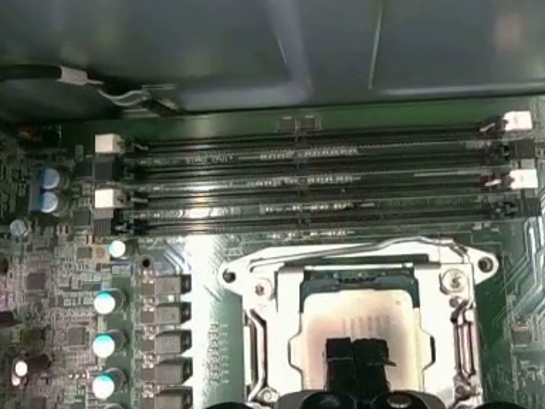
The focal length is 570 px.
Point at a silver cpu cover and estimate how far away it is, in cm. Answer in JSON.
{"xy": [402, 291], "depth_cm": 19.8}
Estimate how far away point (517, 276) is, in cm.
20.5
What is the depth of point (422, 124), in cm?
21.4
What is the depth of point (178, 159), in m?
0.217
